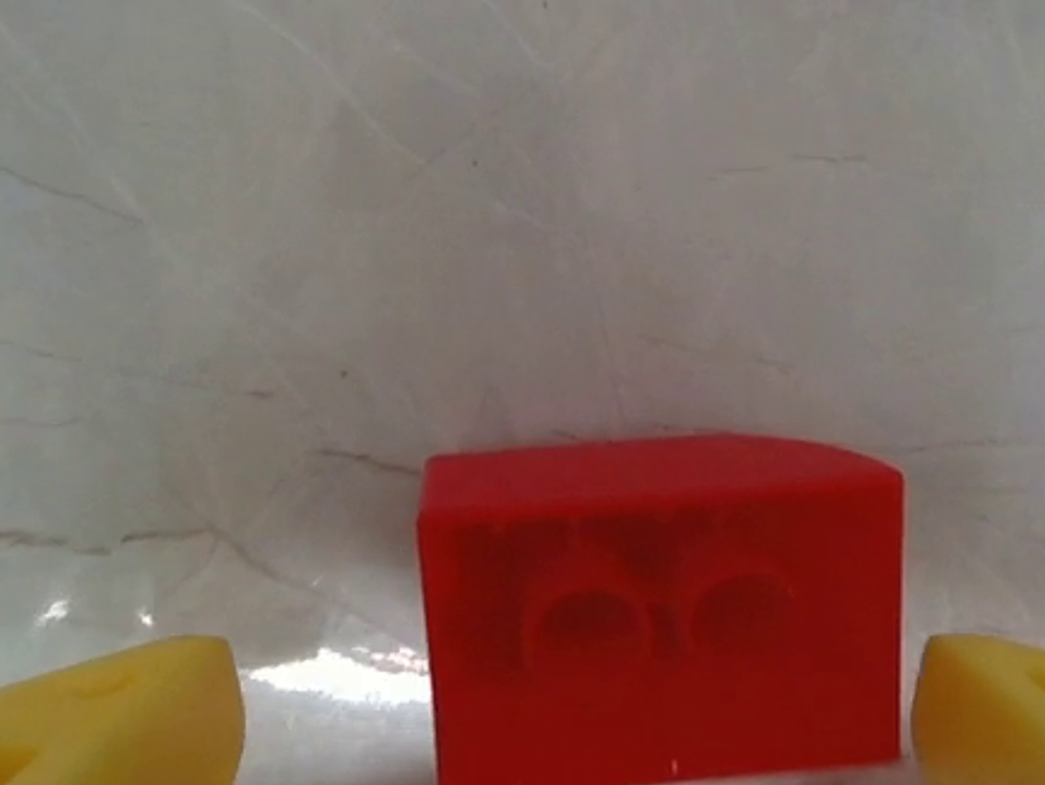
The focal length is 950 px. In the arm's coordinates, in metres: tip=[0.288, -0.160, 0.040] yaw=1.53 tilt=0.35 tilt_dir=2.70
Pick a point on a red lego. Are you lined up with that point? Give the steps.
Red lego: pixel (665, 608)
Spot straight below the gripper: (577, 686)
Gap right in the image ≈ 0.008 m
Gap up in the image ≈ 0.008 m
Image right, in the arm's axes = (cos(yaw), sin(yaw)) = (cos(1.53), sin(1.53)) = (0.041, 0.999)
Image up, in the arm's axes = (-sin(yaw), cos(yaw)) = (-0.999, 0.041)
Move = gap right * image right + gap up * image up = 0.008 * (0.041, 0.999) + 0.008 * (-0.999, 0.041) = (-0.008, 0.008) m
Target = tip + move = (0.288, -0.160) + (-0.008, 0.008) = (0.280, -0.152) m
Distance to move = sqrt((-0.008)^2 + 0.008^2) = 0.011 m
Lined up (within 0.02 m)? 0.011 < 0.02, so yes
